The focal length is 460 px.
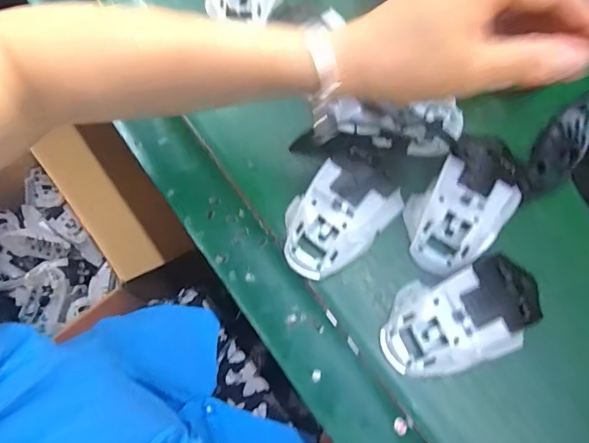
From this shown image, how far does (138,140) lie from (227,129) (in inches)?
3.05

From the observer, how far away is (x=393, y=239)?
1.178 feet

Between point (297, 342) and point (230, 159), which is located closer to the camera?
point (297, 342)

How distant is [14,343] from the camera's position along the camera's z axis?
239 mm

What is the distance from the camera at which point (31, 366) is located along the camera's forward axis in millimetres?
236

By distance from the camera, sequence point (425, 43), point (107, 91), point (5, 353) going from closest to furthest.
1. point (425, 43)
2. point (5, 353)
3. point (107, 91)

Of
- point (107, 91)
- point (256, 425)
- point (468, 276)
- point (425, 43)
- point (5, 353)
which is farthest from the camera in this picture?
point (256, 425)

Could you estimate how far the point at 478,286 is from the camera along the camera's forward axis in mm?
314

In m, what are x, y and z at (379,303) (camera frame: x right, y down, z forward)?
(0.064, 0.062, 0.344)

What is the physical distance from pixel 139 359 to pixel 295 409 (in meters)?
0.17

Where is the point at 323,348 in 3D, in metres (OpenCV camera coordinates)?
(0.021, 0.094, 0.340)

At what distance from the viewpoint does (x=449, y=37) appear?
0.665 ft

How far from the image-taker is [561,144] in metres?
0.37

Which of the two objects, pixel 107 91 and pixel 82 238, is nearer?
pixel 107 91

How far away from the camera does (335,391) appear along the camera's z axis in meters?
0.33

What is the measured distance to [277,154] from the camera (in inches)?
15.04

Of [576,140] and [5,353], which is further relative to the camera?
[576,140]

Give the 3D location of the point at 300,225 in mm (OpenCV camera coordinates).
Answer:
(5, 3, 343)

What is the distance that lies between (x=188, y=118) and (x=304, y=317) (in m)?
0.19

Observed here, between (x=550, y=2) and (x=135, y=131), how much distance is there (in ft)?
1.02

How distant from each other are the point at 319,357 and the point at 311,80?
0.660 ft

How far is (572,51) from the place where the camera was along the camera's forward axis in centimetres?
20.6

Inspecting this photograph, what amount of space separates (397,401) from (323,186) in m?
0.16
